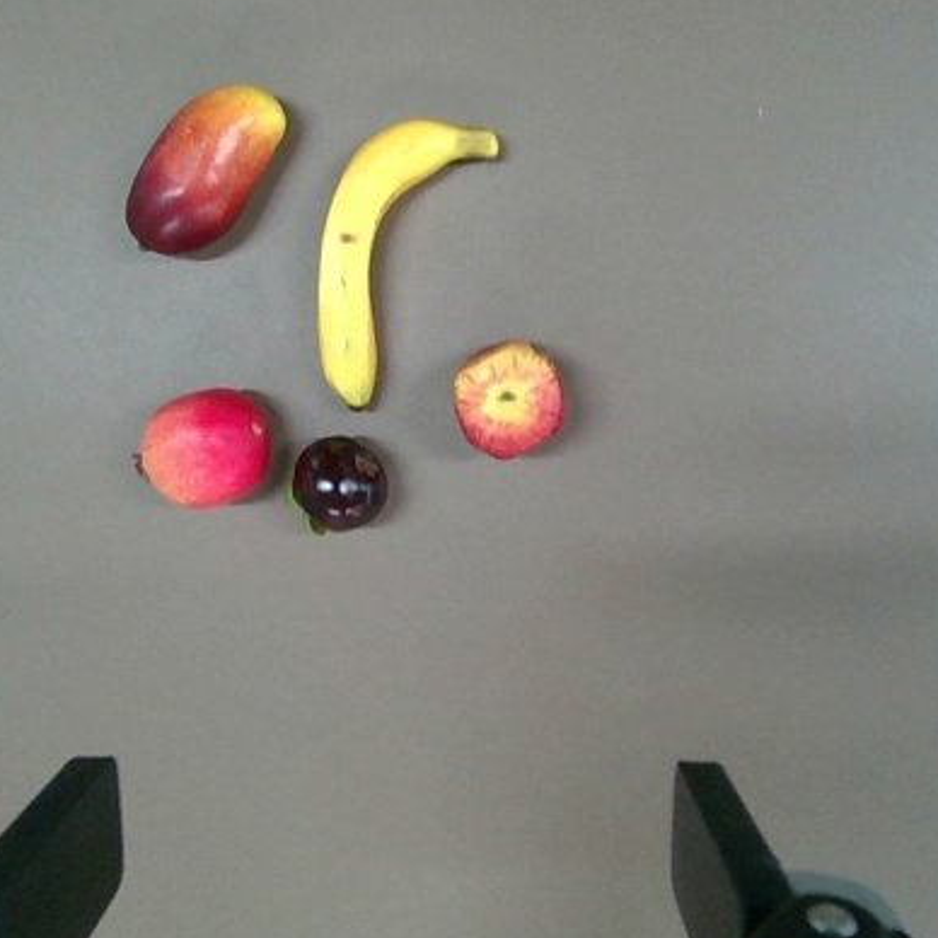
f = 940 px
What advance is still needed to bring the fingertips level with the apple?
15.4 in.

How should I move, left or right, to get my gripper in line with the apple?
Right.

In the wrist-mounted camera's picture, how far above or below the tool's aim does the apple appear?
Up by 2.4 in.

